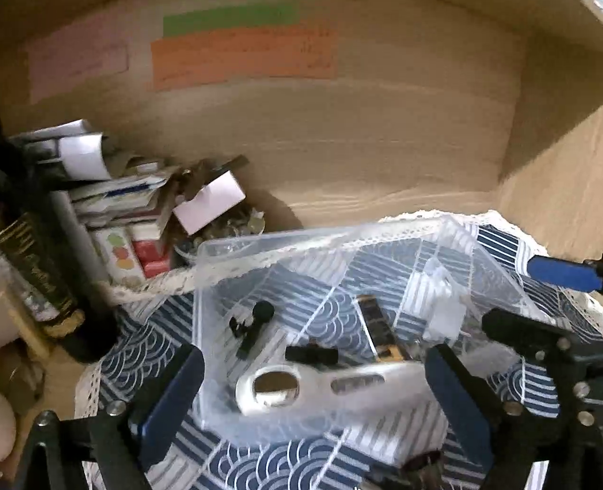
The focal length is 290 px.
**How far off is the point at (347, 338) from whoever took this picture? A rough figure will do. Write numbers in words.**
twenty-five centimetres

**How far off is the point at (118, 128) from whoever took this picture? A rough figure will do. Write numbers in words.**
twenty-seven centimetres

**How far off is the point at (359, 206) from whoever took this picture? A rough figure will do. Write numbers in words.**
forty-one centimetres

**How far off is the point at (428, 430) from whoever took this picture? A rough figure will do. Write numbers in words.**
seventeen centimetres

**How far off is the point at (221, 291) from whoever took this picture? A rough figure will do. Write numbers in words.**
twenty-eight centimetres

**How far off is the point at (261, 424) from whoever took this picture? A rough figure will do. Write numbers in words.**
fourteen centimetres

